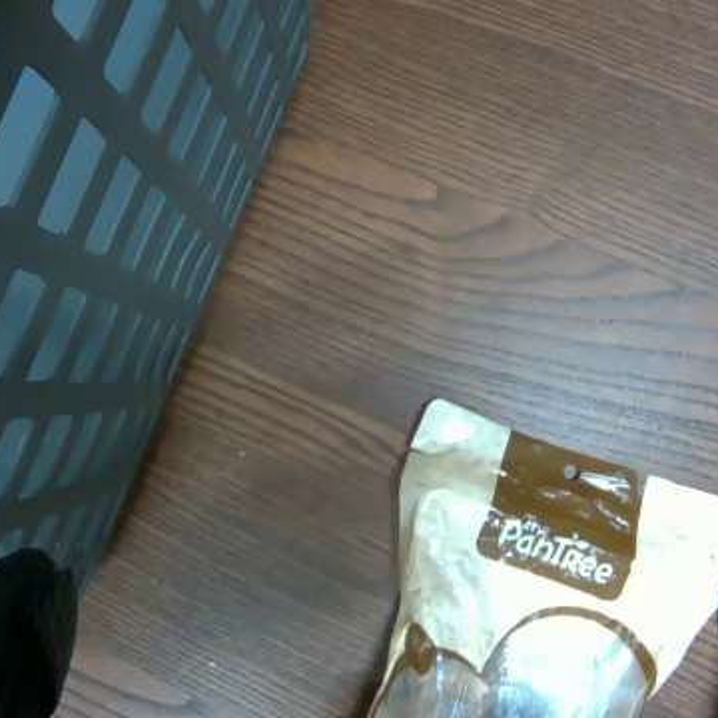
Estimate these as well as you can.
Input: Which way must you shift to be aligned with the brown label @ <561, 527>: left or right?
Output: I'm going with right.
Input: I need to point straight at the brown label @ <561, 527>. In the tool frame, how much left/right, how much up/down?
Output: Move 8.7 cm right and 13.0 cm down.
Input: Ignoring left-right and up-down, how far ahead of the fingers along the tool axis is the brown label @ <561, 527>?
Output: 16.6 cm forward.
